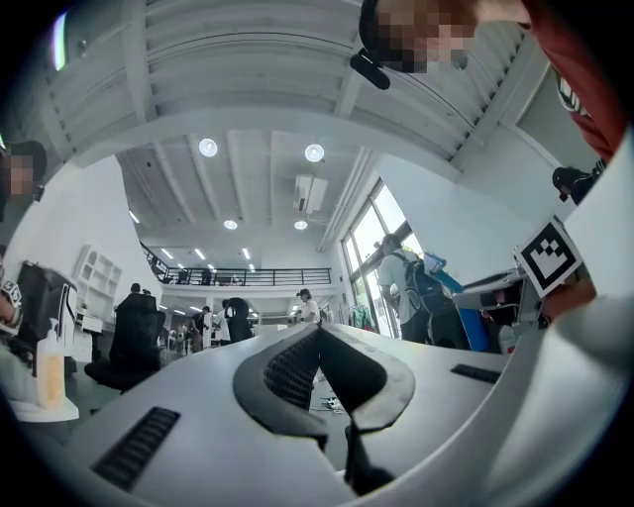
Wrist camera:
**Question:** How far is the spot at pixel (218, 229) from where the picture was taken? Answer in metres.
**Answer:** 6.61 m

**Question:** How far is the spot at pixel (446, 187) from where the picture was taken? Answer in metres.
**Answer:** 1.97 m

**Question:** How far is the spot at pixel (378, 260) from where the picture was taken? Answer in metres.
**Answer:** 4.43 m

